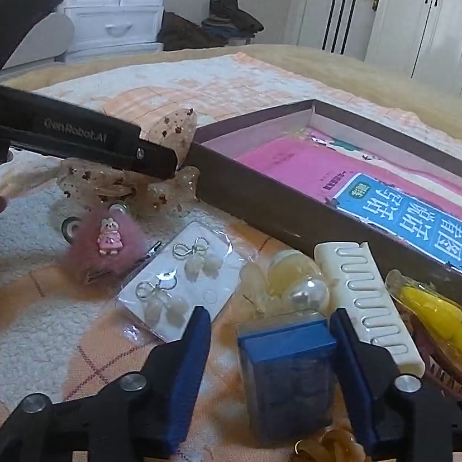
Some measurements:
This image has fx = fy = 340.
Would it be wrong to deny that the white comb clip seen at (362,301) is to the right of the pink fluffy clip seen at (105,245), from the camera's perspective?

Yes.

If someone looks at a mirrored copy of this photo, which side, left or right, should they search for the pink fluffy clip seen at (105,245)?

Right.

Suppose the robot picks up the white comb clip seen at (362,301), then the earring card seen at (179,284). Which way does its hand move between the picks, left or right?

Left.

